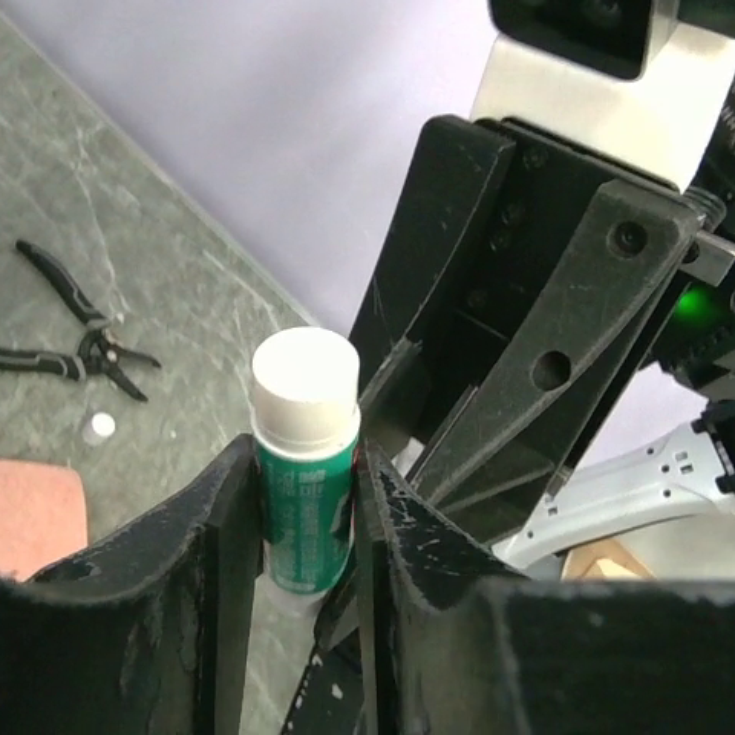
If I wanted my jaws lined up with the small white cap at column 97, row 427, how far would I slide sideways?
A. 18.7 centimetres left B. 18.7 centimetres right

A. 18.7 centimetres left

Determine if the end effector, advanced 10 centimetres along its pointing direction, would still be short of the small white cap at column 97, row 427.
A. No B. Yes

B. Yes

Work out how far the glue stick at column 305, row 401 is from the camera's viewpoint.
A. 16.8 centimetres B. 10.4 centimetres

B. 10.4 centimetres

